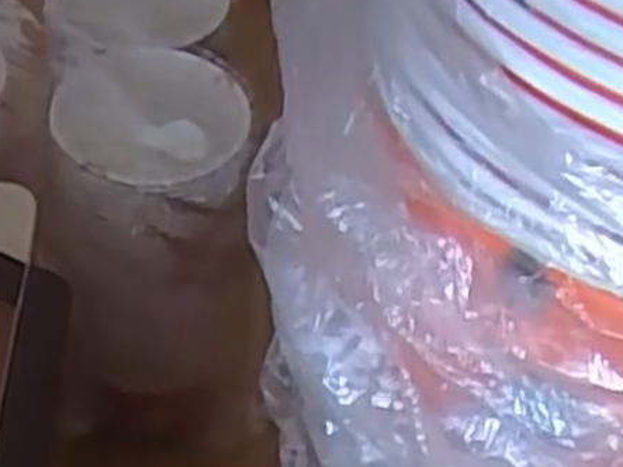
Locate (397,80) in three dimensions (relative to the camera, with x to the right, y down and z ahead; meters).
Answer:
(0.019, -0.035, 0.252)

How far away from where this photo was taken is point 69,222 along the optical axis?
925mm

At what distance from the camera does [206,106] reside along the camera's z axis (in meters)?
0.924

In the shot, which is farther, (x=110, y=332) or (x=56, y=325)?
(x=110, y=332)

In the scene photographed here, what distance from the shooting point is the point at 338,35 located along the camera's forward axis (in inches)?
11.33

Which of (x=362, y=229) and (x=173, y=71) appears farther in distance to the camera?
(x=173, y=71)

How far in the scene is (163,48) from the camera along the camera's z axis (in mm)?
969

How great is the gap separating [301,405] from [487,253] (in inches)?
4.60

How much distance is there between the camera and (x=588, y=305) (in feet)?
0.764

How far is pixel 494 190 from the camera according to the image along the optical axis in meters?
0.235

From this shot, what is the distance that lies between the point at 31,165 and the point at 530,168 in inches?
29.14

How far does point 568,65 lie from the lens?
207mm

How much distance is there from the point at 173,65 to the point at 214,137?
0.100 meters

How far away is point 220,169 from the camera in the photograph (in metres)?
0.887

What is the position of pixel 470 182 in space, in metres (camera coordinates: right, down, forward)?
(0.034, -0.011, 0.240)

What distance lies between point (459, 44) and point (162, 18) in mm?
802

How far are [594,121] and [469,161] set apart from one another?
3.5 cm

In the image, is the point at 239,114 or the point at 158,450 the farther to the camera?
the point at 158,450

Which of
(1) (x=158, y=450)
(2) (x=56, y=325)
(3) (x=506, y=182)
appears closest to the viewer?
(3) (x=506, y=182)

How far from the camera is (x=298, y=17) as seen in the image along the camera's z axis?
30.5cm

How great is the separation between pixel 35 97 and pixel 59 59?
4.0cm

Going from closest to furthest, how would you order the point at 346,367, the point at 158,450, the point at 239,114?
the point at 346,367 → the point at 239,114 → the point at 158,450

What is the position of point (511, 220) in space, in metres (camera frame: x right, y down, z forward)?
(0.042, -0.003, 0.235)
